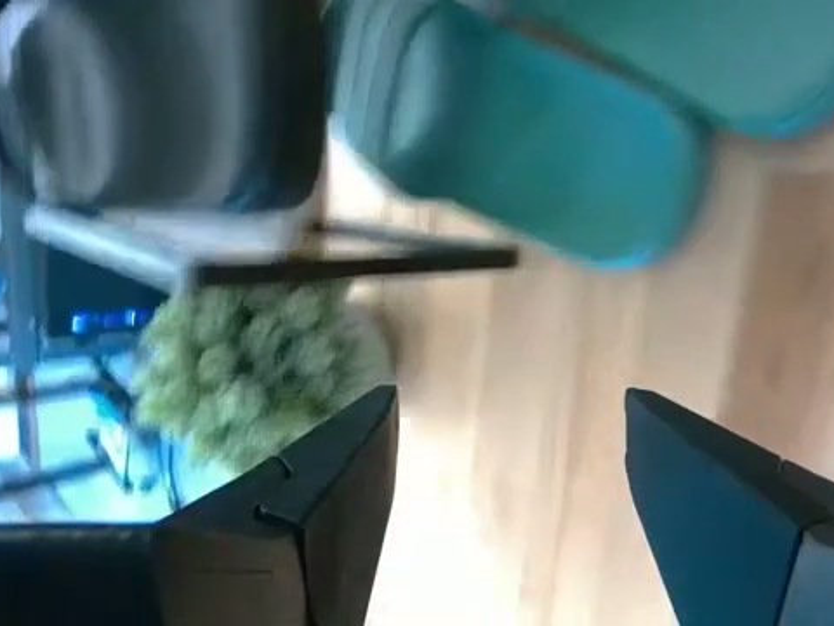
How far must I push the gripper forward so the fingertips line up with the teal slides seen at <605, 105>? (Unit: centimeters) ~18.1 cm.
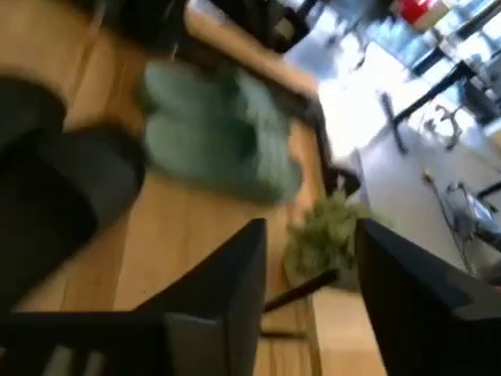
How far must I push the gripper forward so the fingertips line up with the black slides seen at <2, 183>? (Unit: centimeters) ~19.4 cm.
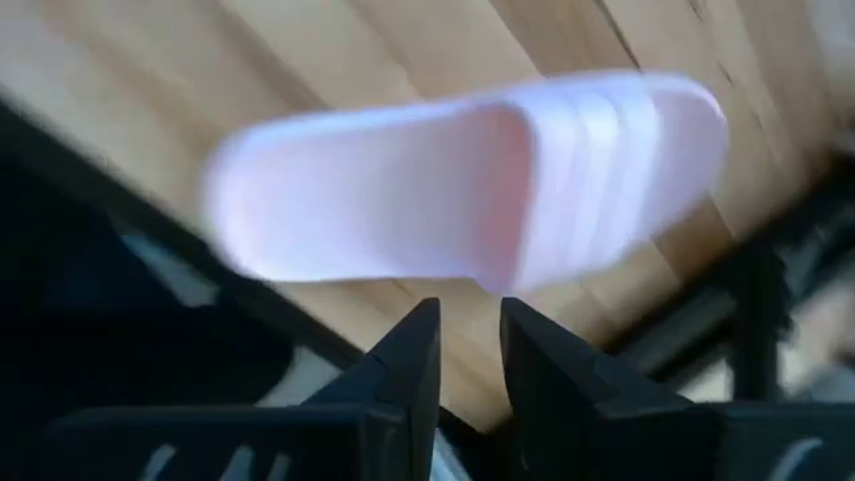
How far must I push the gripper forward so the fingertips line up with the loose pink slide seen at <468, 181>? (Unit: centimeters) ~10.8 cm.
